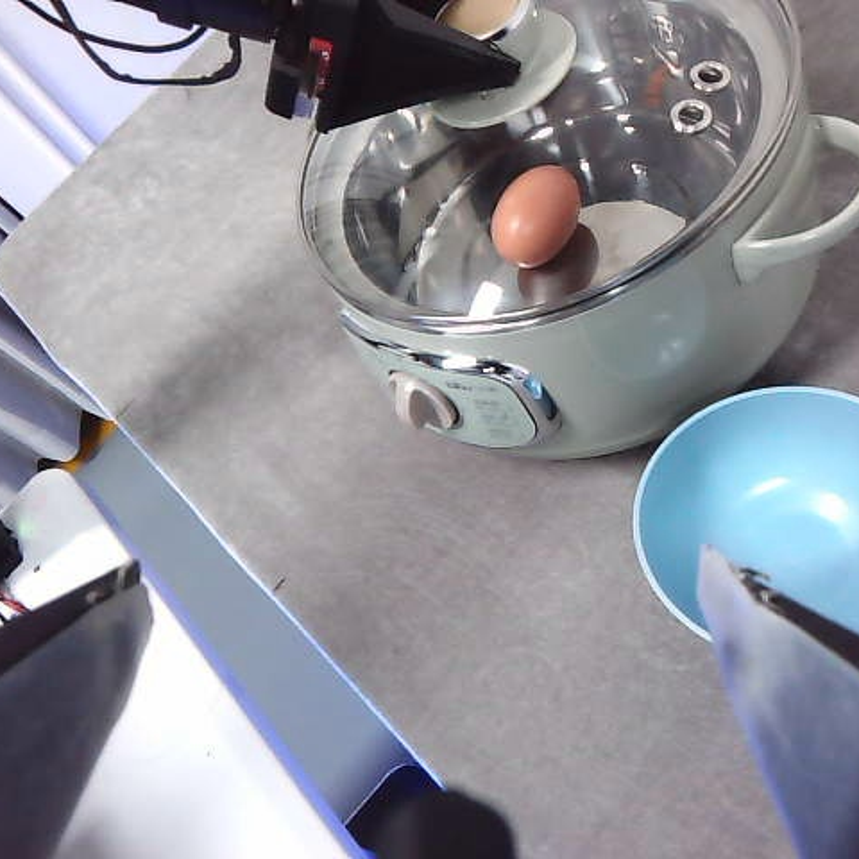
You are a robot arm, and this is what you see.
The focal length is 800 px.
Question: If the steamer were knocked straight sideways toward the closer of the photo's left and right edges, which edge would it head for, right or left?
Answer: right

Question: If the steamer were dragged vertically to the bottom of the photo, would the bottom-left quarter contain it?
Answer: no

